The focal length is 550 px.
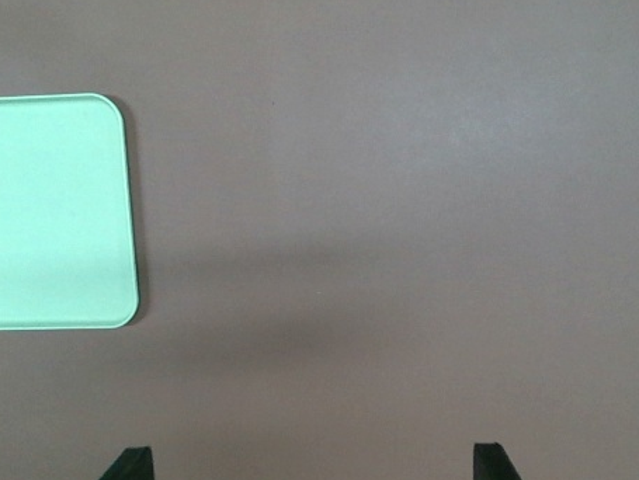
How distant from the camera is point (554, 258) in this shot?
584 mm

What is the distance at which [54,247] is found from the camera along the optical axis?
25.36 inches

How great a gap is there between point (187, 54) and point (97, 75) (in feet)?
0.34

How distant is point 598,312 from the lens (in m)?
0.58

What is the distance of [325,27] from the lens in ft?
1.92

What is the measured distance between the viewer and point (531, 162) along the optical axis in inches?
22.66

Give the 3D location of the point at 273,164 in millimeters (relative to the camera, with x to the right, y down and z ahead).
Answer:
(-50, -83, 608)

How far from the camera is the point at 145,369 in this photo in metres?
0.65

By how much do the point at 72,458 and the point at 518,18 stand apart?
72.7 cm

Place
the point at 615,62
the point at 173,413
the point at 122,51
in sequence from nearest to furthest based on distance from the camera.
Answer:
the point at 615,62
the point at 122,51
the point at 173,413

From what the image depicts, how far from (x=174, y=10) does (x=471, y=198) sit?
380 mm

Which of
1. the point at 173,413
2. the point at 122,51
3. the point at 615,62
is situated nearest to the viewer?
the point at 615,62

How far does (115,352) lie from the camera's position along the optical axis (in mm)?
655

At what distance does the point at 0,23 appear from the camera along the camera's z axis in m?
0.62

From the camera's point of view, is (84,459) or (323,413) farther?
(84,459)

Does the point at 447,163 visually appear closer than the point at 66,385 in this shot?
Yes

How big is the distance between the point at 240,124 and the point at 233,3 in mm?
127

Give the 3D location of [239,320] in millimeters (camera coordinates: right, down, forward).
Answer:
(-92, 94, 633)

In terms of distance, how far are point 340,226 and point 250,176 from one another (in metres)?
0.12

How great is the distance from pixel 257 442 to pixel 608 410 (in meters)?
0.41

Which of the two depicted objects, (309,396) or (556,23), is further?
(309,396)

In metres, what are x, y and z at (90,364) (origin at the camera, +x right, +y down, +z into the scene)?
(-0.273, 0.149, 0.660)

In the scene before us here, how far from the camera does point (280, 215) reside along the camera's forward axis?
61.3 centimetres
